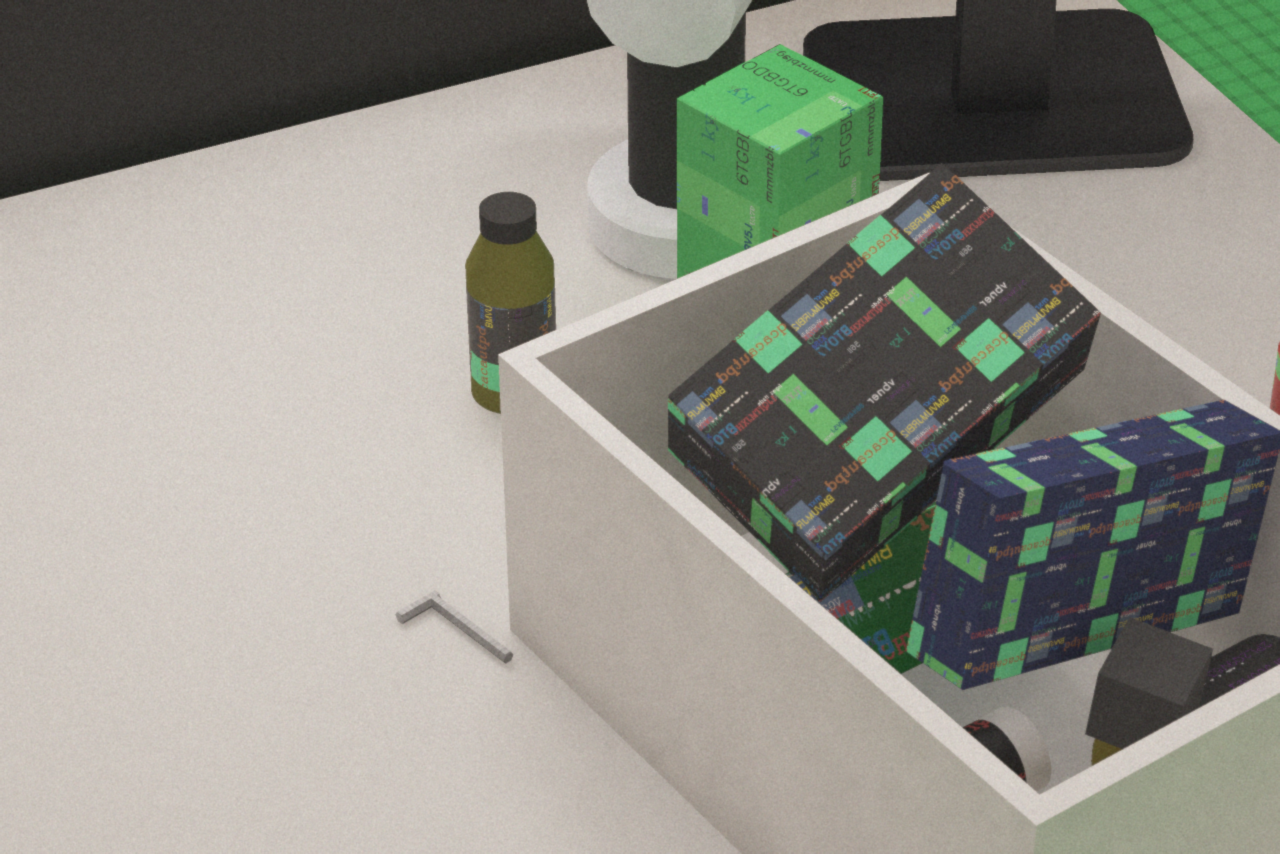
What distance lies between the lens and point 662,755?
5.101 feet

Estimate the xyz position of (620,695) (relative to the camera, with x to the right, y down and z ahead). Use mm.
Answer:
(-9, 127, 1569)

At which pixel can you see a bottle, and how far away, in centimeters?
(506, 289), 173.3 centimeters

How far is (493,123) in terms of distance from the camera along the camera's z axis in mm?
2011

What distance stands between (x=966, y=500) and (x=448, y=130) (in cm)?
69.3

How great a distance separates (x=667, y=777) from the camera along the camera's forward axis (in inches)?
61.38

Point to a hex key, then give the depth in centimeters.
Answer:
[456, 620], 164.5 centimeters

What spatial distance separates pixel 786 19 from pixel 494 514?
1.703 ft

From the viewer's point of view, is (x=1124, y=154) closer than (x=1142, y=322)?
No

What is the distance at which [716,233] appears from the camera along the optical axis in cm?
170.9

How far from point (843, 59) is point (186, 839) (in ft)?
2.431

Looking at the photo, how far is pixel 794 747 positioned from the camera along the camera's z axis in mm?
1442

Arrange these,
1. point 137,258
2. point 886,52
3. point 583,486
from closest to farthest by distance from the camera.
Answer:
point 583,486 < point 137,258 < point 886,52

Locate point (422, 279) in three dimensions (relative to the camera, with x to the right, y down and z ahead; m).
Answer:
(-0.123, -0.084, 1.883)

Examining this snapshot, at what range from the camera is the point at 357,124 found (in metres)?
2.011

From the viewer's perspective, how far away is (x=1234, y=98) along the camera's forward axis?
320.2cm

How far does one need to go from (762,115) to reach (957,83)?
0.349m

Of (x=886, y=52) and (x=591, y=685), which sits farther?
(x=886, y=52)

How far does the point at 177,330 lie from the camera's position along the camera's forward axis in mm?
1847
